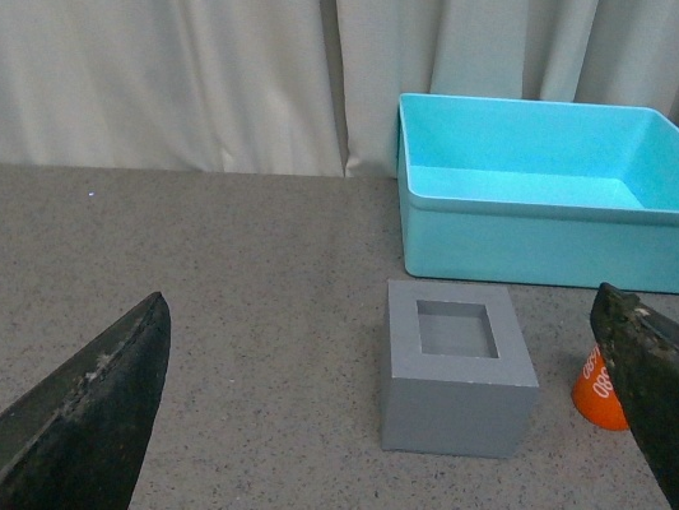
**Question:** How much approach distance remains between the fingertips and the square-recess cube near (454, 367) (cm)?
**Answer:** 14.8cm

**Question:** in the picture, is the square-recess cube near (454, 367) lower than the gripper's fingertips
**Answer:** yes

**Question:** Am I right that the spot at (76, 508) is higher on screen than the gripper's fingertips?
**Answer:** no

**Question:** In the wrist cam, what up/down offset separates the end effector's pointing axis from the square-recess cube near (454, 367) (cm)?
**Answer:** down 17.7cm

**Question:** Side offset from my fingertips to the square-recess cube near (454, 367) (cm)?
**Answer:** right 7.0cm

